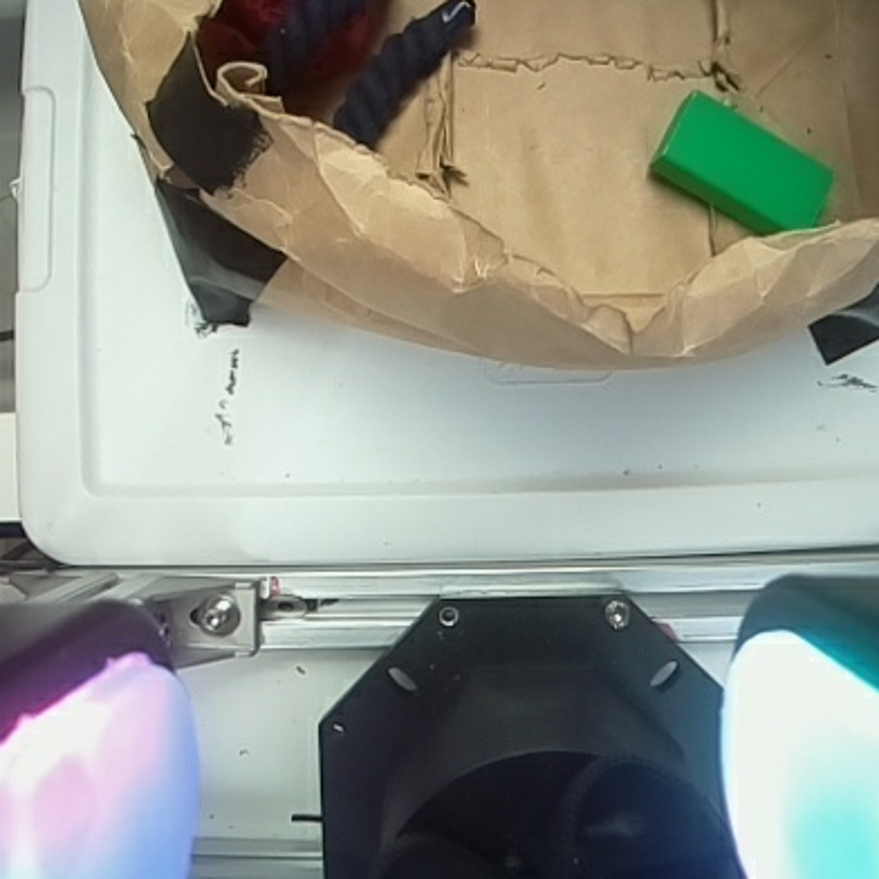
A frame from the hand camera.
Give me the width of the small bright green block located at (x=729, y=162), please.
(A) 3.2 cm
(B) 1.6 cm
(A) 3.2 cm
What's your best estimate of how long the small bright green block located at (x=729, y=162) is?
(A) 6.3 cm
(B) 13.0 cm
(A) 6.3 cm
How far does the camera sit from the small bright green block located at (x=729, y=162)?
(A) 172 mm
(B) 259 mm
(B) 259 mm
